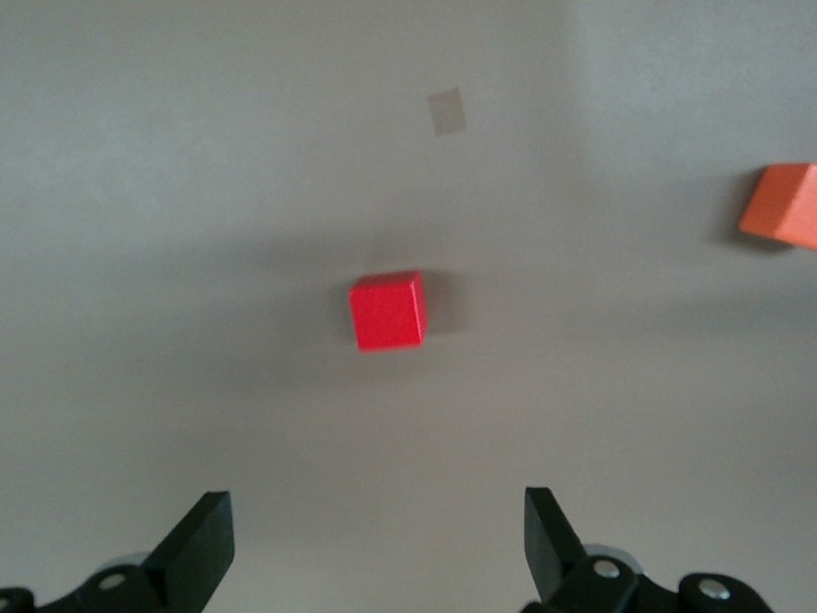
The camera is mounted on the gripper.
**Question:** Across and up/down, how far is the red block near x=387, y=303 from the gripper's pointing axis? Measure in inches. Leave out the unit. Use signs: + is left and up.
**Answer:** 0.3, 2.0

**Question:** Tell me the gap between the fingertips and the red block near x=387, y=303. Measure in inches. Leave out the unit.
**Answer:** 8.3

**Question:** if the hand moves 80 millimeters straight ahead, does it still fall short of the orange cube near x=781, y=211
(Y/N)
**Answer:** Y

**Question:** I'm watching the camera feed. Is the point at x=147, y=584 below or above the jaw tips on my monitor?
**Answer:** below

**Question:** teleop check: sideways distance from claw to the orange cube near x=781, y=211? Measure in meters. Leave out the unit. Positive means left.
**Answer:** -0.256

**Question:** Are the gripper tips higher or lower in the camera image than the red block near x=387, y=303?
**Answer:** lower

